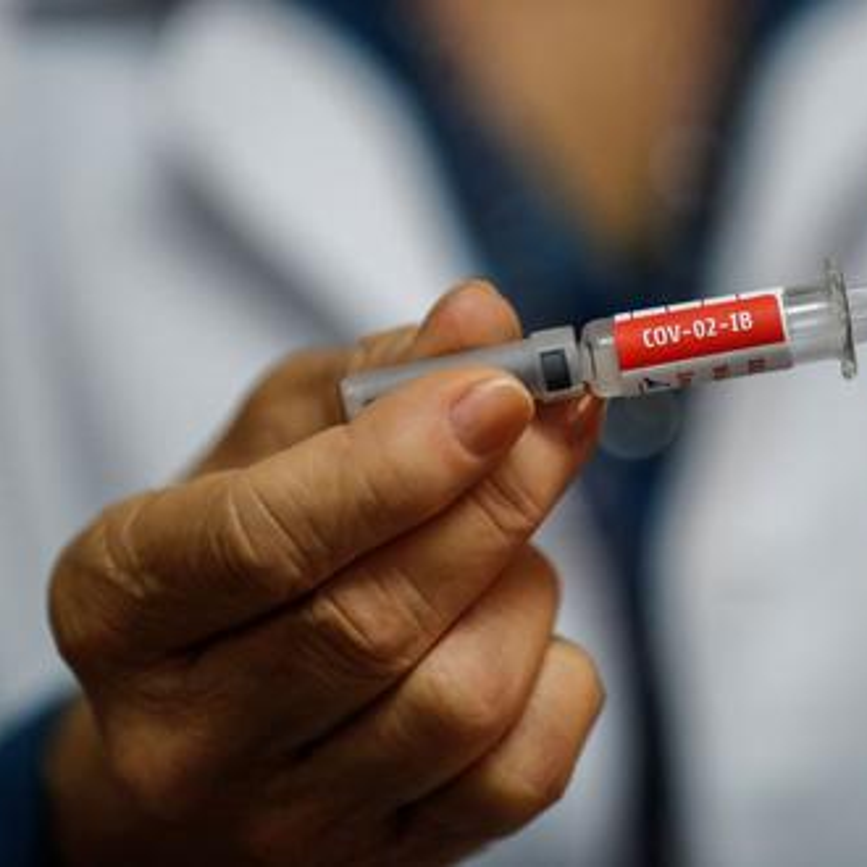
Can you tell how far the syringe seen at (689,342) is from the camera (cm)? A rough figure will do. Answer: 36
Let me know whether the syringe barrel seen at (715,340) exceeds 3 cm in width. Answer: No.
From the image, estimate how long the syringe barrel seen at (715,340) really is. Measure in cm. A rough figure will do. Answer: 5
